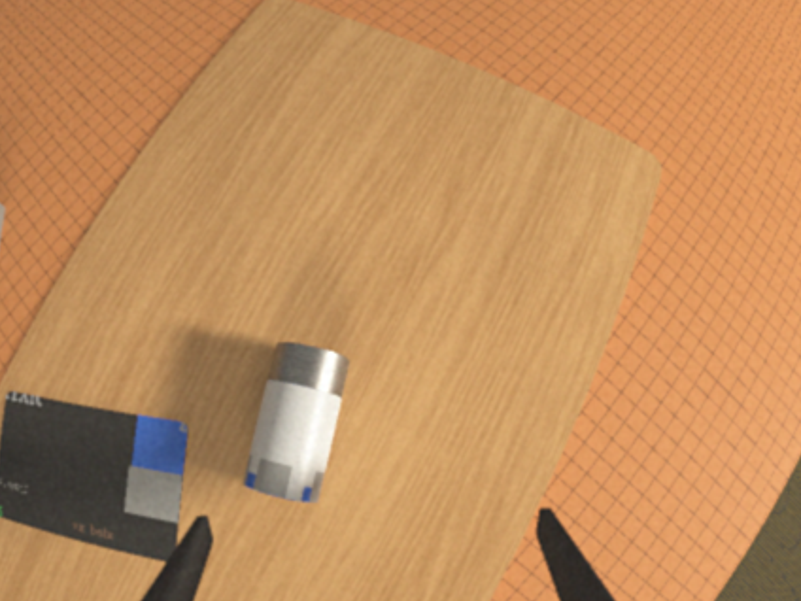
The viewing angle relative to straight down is 16°.
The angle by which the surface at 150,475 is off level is 0°.
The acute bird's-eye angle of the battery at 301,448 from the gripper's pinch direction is 76°.
